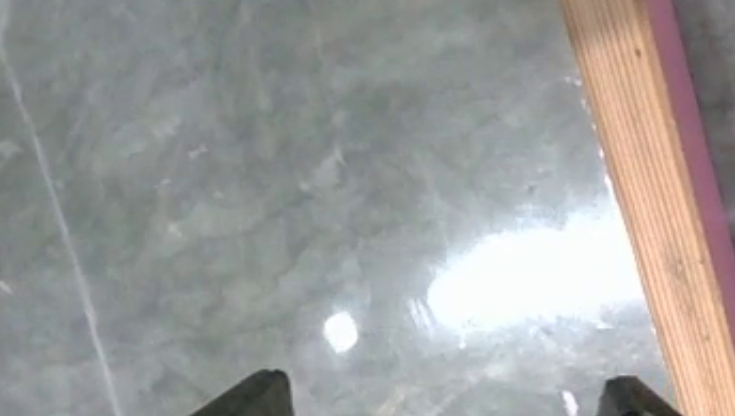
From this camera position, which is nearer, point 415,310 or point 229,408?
point 229,408

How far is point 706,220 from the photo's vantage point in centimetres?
17.9

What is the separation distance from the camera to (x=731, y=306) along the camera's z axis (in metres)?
0.19

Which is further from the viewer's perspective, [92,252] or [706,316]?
[92,252]

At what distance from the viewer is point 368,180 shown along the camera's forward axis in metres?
0.23

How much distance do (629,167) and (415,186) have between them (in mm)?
59

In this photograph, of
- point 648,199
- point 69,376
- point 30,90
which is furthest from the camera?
point 69,376

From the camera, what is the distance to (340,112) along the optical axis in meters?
0.22

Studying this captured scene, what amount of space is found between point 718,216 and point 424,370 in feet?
0.31

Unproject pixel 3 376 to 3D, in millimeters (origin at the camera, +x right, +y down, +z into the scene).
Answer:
(-126, 60, 338)

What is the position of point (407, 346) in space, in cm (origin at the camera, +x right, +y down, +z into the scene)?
(1.1, 3.7, 24.7)

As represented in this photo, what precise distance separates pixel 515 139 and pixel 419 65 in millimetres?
27

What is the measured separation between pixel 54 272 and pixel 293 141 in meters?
0.11

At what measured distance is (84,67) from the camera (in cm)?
25.5

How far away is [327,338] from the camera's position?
0.26m

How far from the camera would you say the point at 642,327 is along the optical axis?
0.691 ft

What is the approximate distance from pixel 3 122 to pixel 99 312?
63mm

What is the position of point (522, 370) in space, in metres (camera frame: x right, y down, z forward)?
(0.040, 0.042, 0.232)

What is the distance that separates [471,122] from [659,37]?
0.05 m

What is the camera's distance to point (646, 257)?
0.609ft

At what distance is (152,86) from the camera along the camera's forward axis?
0.25 m

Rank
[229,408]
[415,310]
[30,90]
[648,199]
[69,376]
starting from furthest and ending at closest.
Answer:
[69,376]
[30,90]
[415,310]
[648,199]
[229,408]

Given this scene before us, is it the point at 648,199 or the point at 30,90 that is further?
the point at 30,90
